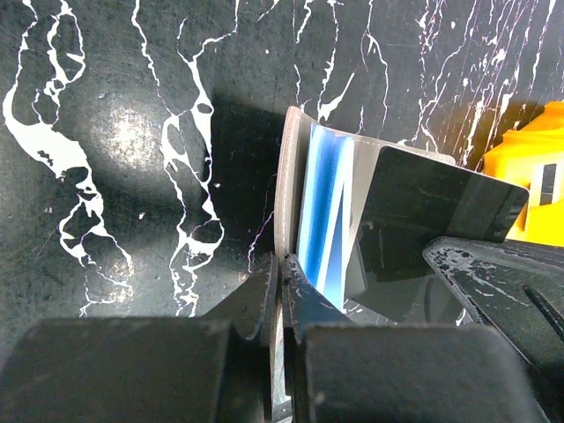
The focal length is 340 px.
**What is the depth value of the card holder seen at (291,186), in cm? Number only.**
13.8

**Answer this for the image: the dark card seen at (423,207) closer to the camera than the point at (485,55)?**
yes

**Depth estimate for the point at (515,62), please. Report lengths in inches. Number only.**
12.4

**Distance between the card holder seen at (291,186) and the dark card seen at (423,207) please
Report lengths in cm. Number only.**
5.5

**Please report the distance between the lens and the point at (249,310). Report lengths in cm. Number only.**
8.3

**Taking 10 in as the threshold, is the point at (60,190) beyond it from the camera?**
no

